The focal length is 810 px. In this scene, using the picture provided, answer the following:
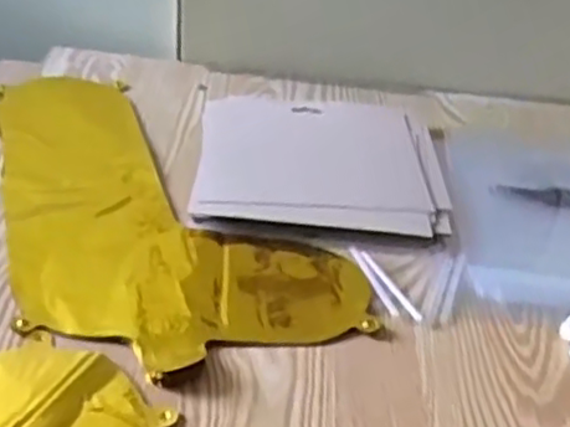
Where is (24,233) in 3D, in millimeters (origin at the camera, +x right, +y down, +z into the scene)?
(-200, 16, 619)

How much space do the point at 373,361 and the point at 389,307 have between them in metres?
0.053

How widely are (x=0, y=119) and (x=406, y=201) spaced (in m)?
0.384

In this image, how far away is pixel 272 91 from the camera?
866 millimetres

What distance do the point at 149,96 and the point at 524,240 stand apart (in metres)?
0.398

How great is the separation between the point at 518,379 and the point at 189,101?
1.468 ft

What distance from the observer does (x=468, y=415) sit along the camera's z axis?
20.26 inches

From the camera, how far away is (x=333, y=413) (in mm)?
505

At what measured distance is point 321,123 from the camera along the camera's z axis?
0.776m

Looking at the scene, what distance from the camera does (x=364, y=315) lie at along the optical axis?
57.6 centimetres

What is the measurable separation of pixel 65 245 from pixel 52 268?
1.04 inches

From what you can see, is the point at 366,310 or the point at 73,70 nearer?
the point at 366,310

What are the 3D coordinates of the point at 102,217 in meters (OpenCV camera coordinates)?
(-0.145, 0.003, 0.643)

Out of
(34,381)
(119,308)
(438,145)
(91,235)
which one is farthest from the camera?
(438,145)

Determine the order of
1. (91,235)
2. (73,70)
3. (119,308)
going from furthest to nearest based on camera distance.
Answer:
1. (73,70)
2. (91,235)
3. (119,308)

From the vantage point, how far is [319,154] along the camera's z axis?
2.427 feet

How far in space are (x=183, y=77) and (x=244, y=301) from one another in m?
0.367

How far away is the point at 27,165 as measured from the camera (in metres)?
0.693

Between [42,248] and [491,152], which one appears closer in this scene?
[42,248]

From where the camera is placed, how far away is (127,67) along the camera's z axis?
0.875 m

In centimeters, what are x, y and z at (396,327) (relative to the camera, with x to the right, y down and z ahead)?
(7.9, 8.0, 57.3)

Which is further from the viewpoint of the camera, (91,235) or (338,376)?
(91,235)

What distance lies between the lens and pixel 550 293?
61.0 cm
